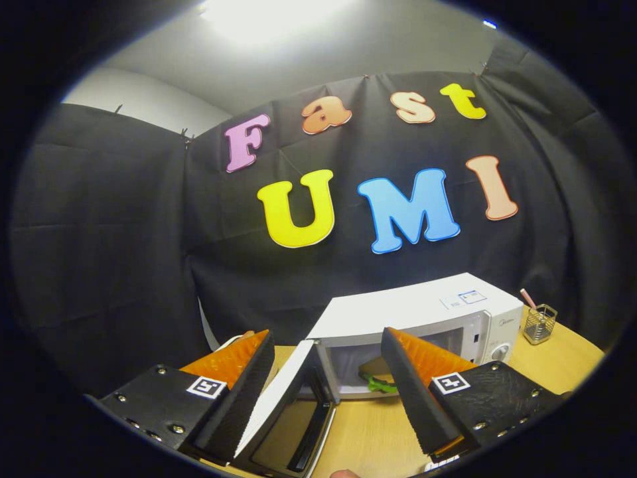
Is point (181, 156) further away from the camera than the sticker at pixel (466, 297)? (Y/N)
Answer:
Y
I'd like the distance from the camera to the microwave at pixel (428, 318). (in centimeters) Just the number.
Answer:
30.7
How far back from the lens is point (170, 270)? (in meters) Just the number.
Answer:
0.821
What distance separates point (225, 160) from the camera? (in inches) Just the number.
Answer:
39.4
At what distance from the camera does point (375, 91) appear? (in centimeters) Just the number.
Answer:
78.1
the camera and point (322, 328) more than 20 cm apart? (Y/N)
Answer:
Y
